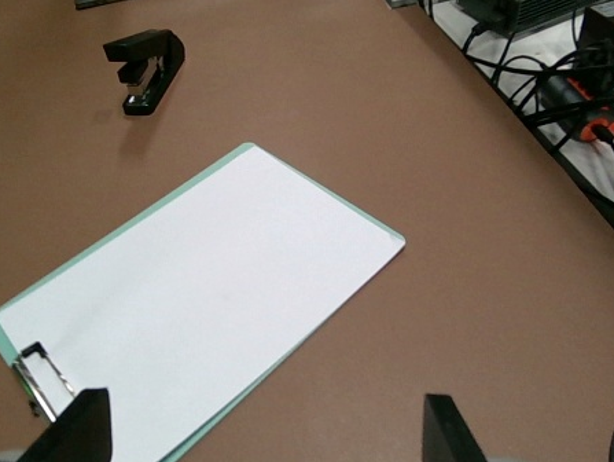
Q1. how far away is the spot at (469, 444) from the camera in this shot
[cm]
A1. roughly 12.1 cm

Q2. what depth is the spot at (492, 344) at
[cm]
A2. roughly 40.0 cm

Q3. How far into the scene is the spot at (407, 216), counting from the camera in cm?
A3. roughly 49.2 cm

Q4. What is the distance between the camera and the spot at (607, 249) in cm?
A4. roughly 44.7 cm

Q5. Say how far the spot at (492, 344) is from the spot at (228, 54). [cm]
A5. roughly 51.6 cm

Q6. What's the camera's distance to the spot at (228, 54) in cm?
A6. roughly 71.6 cm

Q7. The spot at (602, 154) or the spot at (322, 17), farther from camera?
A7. the spot at (322, 17)

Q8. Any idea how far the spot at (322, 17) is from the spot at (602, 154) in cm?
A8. roughly 43.0 cm

